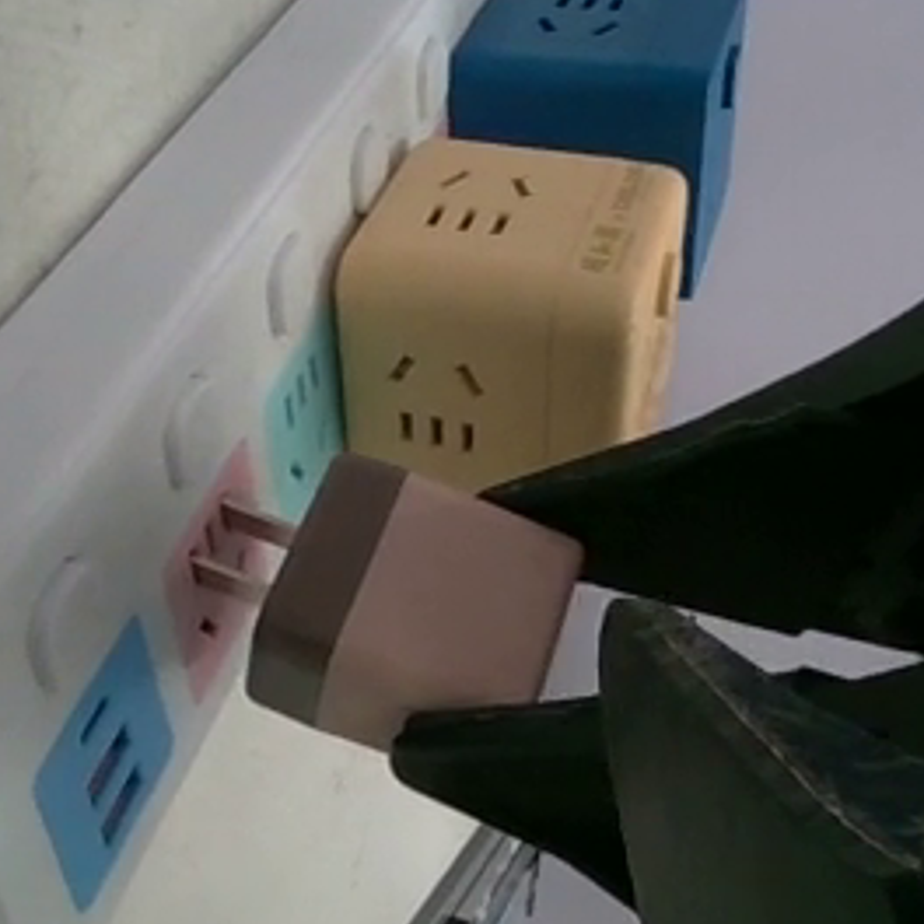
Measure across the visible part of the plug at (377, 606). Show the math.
True size ~ 4.4 cm
Edges: (330, 733), (426, 478)
Size in the image = sqrt((426 - 330)**2 + (733 - 478)**2) = 272 px
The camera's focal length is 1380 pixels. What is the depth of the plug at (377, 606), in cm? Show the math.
Distance from the camera = focal length * true size / size in the image = 1380 * 4.4 / 272 = 22.3 cm
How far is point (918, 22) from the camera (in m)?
0.71
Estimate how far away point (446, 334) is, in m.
0.26
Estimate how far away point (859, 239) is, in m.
0.73
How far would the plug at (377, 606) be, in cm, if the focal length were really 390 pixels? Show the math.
Distance from the camera = focal length * true size / size in the image = 390 * 4.4 / 272 = 6.3 cm
